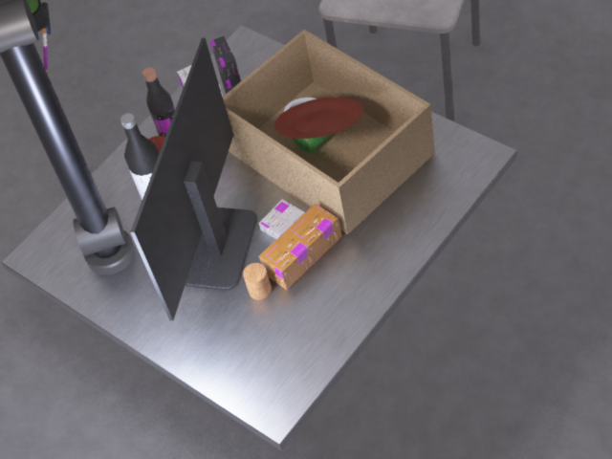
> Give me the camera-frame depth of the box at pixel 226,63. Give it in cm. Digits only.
278
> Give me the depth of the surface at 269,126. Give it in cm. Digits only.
288
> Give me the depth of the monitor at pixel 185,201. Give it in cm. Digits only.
248
